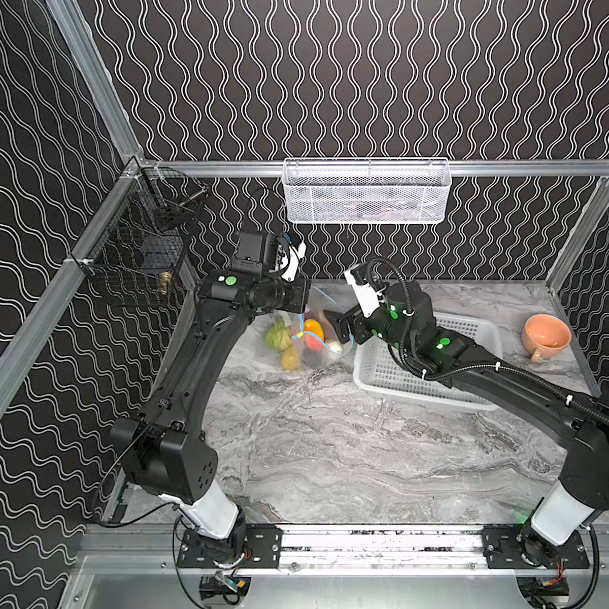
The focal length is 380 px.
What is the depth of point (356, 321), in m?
0.676
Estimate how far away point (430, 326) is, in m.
0.600
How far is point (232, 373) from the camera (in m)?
1.018
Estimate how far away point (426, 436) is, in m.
0.912
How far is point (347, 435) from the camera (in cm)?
91.3
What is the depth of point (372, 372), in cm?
101.5
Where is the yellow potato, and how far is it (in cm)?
(292, 358), 96.6 cm
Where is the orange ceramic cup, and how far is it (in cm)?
(543, 335), 106.5 cm
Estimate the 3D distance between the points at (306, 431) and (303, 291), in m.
0.391
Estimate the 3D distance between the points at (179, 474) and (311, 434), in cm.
49.4
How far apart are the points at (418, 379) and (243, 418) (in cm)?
52.3
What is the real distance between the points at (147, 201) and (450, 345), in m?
0.843
